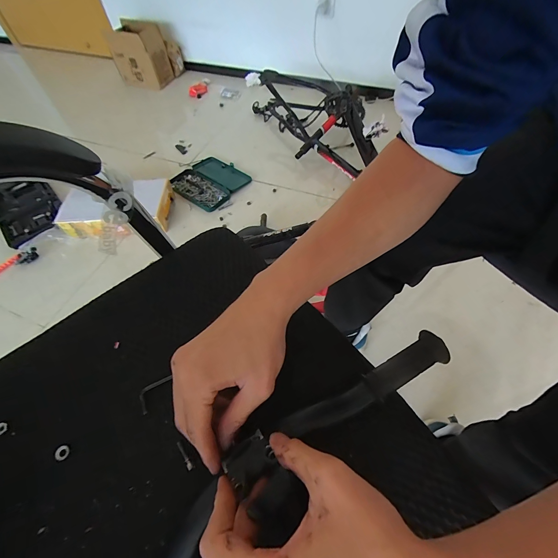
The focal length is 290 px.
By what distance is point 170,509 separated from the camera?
24.1 centimetres

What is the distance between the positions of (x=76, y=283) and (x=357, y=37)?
1607 millimetres

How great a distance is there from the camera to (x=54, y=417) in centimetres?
28.7

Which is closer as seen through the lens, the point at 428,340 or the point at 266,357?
the point at 266,357

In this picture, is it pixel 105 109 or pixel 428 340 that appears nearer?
pixel 428 340

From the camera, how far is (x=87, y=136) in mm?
1301

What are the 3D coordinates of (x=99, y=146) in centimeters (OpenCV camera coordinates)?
(-77.6, -57.3, 125.3)

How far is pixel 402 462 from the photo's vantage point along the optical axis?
9.74 inches

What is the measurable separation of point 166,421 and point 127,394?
5.1 cm

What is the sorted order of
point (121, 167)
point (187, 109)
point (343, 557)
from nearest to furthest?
point (343, 557) < point (121, 167) < point (187, 109)

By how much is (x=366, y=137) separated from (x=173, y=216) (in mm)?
780

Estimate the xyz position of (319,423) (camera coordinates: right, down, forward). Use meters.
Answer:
(0.034, 0.122, 0.245)

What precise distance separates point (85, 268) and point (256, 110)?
1.056 metres

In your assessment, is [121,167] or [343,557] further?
[121,167]

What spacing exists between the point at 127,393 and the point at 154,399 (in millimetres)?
31

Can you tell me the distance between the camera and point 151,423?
276 mm

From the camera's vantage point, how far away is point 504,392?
2.165ft

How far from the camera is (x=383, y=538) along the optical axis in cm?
14.6

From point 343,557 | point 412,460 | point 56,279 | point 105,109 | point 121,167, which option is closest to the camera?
point 343,557

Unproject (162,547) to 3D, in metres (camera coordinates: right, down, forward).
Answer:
(-0.091, 0.211, 0.228)

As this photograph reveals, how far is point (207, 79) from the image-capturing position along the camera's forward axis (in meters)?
1.578

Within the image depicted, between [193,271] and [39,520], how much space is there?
0.261m

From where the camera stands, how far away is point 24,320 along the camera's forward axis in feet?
2.764
